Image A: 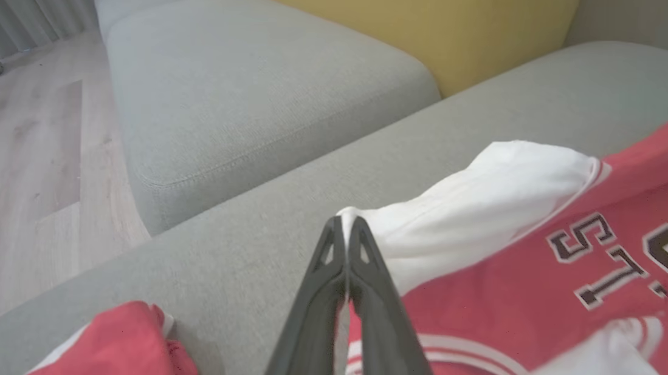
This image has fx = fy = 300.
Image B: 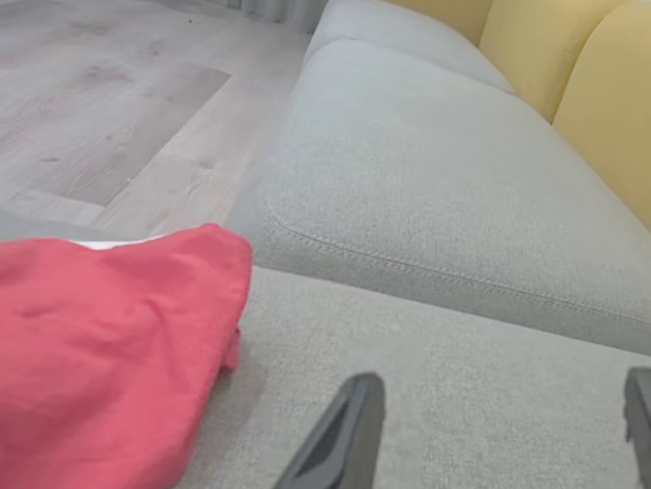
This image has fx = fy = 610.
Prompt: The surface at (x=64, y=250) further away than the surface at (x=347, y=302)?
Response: No

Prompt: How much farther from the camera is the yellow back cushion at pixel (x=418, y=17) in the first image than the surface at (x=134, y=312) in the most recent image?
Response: 31.6 cm

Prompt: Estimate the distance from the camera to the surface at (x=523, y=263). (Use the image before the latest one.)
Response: Approximately 18.9 cm

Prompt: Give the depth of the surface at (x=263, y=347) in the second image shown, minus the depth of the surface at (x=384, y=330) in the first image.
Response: 26.6 cm

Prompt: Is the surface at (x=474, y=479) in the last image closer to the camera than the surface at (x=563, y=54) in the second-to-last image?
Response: Yes

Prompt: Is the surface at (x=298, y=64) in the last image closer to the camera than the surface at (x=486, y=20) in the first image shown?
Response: No

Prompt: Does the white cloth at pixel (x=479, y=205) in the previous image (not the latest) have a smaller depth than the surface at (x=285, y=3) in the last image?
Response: Yes

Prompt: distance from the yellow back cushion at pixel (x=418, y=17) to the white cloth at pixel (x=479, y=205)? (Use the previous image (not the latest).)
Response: Approximately 59.5 cm

